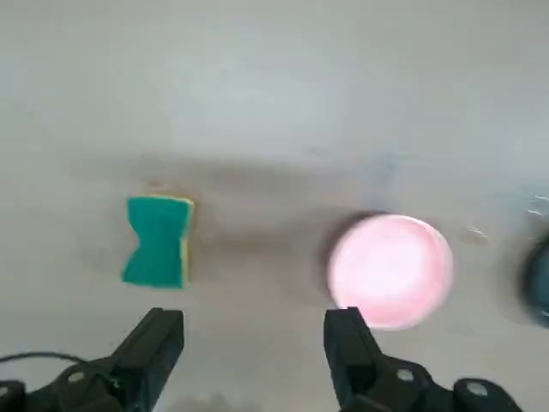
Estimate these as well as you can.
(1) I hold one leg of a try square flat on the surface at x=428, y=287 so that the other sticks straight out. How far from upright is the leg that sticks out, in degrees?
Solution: Around 61 degrees
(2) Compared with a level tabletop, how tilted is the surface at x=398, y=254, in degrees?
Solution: Around 8 degrees
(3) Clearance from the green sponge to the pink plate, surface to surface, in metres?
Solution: Around 0.16 m
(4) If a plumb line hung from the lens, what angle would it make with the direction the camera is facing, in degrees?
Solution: Around 12 degrees
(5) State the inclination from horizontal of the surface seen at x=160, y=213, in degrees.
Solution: Around 1 degree
